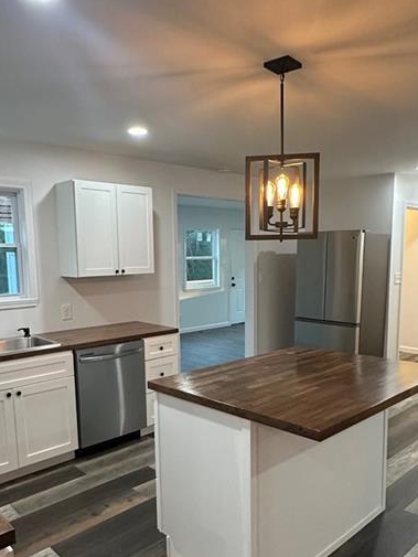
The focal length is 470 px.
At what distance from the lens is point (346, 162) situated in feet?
15.8

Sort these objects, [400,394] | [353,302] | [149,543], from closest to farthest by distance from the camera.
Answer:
1. [400,394]
2. [149,543]
3. [353,302]

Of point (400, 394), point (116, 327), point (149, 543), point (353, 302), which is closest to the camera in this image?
point (400, 394)

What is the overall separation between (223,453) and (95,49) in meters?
1.81

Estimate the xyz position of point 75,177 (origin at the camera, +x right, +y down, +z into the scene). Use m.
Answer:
(-1.11, -0.84, 3.99)

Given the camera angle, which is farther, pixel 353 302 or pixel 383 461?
pixel 353 302

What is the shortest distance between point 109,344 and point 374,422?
6.39 feet

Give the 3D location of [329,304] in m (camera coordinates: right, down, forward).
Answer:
(1.31, 0.30, 5.04)

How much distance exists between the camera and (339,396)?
1.94 meters

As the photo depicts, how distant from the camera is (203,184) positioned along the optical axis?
503cm

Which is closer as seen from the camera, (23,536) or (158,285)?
(23,536)

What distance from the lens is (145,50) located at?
2110mm

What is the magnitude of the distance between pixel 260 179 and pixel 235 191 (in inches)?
127

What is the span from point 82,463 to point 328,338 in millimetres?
2932

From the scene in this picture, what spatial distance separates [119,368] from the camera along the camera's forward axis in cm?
351

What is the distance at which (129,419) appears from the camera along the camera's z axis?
3586mm

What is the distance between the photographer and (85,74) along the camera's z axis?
2.36 m

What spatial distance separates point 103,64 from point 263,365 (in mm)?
1683

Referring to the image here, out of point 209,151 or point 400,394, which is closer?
point 400,394

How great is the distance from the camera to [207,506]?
6.63ft

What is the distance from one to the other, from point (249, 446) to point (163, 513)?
2.59ft

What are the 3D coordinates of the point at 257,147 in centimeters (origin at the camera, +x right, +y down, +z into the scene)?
(41, -110, 406)

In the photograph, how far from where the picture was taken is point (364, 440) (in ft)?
7.95
